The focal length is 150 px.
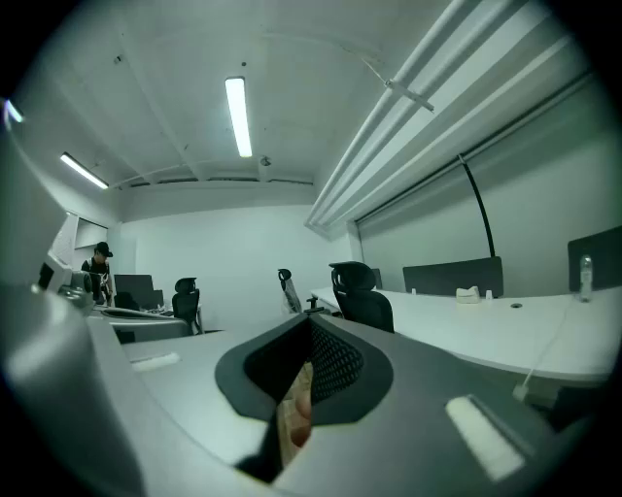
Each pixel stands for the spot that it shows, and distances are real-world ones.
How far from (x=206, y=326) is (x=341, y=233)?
301.6 cm

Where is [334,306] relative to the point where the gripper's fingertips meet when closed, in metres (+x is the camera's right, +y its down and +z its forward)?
(0.233, 0.552, 1.235)

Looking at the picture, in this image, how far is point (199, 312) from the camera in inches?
65.34

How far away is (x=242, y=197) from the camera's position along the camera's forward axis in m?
2.854

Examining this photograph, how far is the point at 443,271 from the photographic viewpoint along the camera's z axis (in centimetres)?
82.2

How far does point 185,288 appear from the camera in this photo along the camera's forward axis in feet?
4.219

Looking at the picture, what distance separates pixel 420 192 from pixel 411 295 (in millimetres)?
976

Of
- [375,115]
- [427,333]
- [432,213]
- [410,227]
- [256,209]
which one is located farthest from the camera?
[256,209]

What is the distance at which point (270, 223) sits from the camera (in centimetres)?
287.0

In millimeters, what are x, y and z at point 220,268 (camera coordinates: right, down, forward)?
(-1685, 462, 2449)

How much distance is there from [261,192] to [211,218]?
1179mm

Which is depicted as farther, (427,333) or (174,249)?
(174,249)

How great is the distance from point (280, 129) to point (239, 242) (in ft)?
6.875

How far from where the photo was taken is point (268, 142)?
2183 mm

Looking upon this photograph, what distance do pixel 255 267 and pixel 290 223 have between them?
1.105 metres

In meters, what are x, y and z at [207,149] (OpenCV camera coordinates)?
(-1.887, -1.704, 2.077)

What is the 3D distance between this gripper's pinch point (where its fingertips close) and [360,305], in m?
0.684

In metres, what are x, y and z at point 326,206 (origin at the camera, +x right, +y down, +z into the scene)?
(0.223, -0.564, 2.178)

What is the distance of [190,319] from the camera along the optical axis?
52.31 inches

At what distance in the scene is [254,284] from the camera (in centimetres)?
255.2

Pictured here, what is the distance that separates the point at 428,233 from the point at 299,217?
7.694 ft

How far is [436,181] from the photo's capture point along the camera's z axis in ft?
3.330

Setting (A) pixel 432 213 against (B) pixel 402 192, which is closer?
(A) pixel 432 213

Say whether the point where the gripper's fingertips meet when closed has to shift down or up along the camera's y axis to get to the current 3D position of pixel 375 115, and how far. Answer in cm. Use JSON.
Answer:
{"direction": "up", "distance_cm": 88.8}

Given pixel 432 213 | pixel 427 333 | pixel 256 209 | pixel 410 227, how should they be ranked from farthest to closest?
pixel 256 209
pixel 410 227
pixel 432 213
pixel 427 333

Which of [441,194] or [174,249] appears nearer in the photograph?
[441,194]

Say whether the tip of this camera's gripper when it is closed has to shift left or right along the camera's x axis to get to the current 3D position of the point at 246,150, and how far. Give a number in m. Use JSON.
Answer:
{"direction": "left", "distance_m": 0.909}
